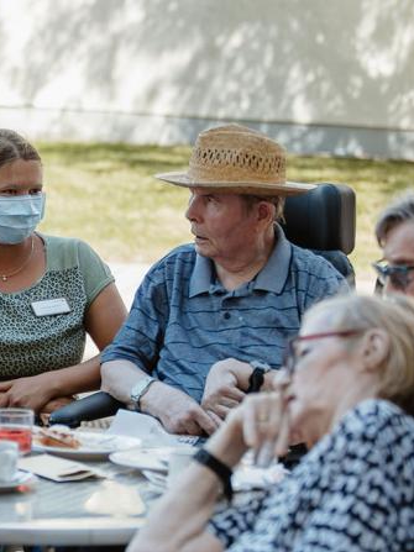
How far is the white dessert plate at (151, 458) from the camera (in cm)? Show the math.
Edges: (109, 457), (192, 454)
True size: about 18.9 cm
Size in pixels = sqrt((192 - 109)^2 + (457 - 454)^2) = 83 px
Focal length: about 2820 px
Distance from the camera = focal length * true size / size in pixels = 2820 * 18.9 / 83 = 642.1 cm
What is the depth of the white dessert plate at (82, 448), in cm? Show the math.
Edges: (33, 439), (139, 445)
True size: about 25.5 cm
Size in pixels = sqrt((139 - 33)^2 + (445 - 439)^2) = 106 px
Distance from the camera = focal length * true size / size in pixels = 2820 * 25.5 / 106 = 678.4 cm
